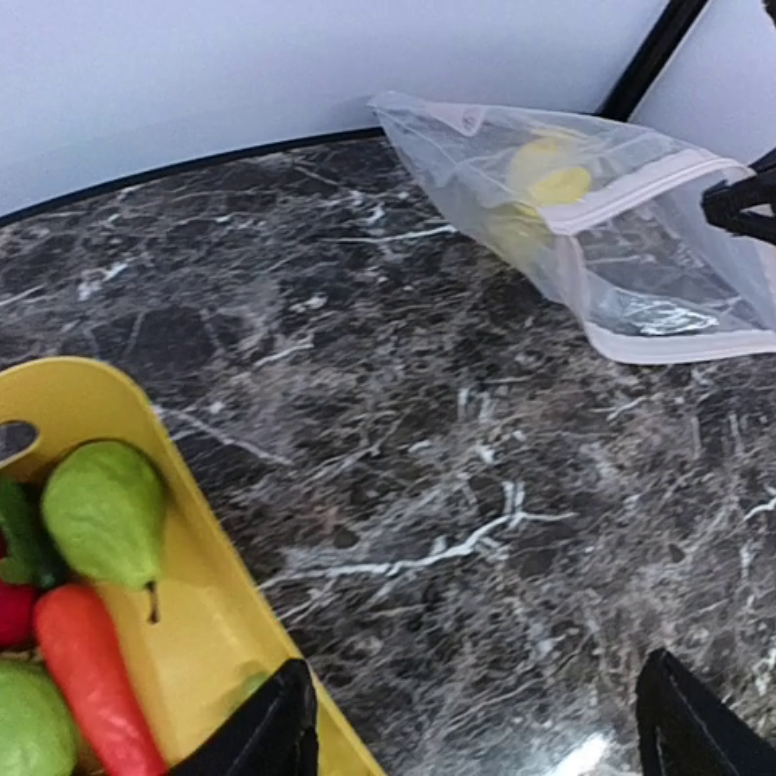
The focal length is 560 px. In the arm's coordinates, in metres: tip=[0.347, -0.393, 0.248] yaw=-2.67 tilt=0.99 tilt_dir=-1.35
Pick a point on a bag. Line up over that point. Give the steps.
Bag: pixel (586, 201)
Going straight down, the gripper lands at: (332, 680)
Error right in the image ~ 0.052 m
Error up in the image ~ 0.162 m
Image right, in the arm's axes = (cos(yaw), sin(yaw)) = (cos(-2.67), sin(-2.67)) = (-0.891, -0.454)
Image up, in the arm's axes = (-sin(yaw), cos(yaw)) = (0.454, -0.891)
Move = error right * image right + error up * image up = 0.052 * (-0.891, -0.454) + 0.162 * (0.454, -0.891) = (0.027, -0.168) m
Target = tip + move = (0.347, -0.393) + (0.027, -0.168) = (0.374, -0.561) m
Distance to move = sqrt(0.027**2 + (-0.168)**2) = 0.170 m
Lined up to begin with (within 0.02 m)? 0.170 >= 0.02, so no
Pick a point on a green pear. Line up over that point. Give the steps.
Green pear: pixel (104, 500)
Going straight down, the gripper lands at: (332, 680)
Error right in the image ~ -0.126 m
Error up in the image ~ 0.069 m
Image right, in the arm's axes = (cos(yaw), sin(yaw)) = (cos(-2.67), sin(-2.67)) = (-0.891, -0.454)
Image up, in the arm's axes = (-sin(yaw), cos(yaw)) = (0.454, -0.891)
Move = error right * image right + error up * image up = -0.126 * (-0.891, -0.454) + 0.069 * (0.454, -0.891) = (0.144, -0.004) m
Target = tip + move = (0.347, -0.393) + (0.144, -0.004) = (0.491, -0.397) m
Distance to move = sqrt(0.144**2 + (-0.004)**2) = 0.144 m
Lined up to begin with (within 0.02 m)? 0.144 >= 0.02, so no
